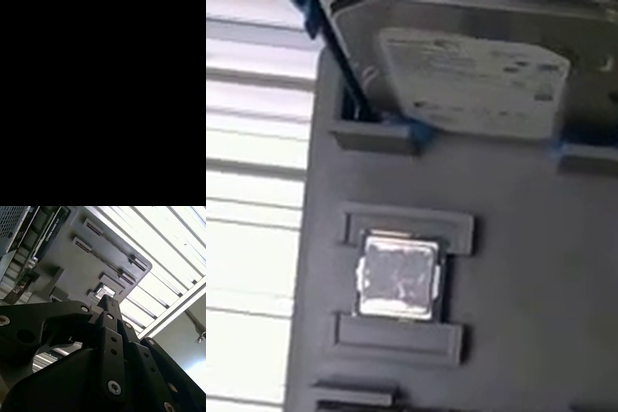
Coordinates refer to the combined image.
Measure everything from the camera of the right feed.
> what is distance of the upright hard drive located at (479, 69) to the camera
0.279 metres.
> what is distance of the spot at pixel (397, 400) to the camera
0.354 metres.
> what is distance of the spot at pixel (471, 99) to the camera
0.315 metres.
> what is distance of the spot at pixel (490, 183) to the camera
0.368 metres.
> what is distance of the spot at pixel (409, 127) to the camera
0.338 metres.
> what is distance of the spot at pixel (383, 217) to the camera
0.361 metres.
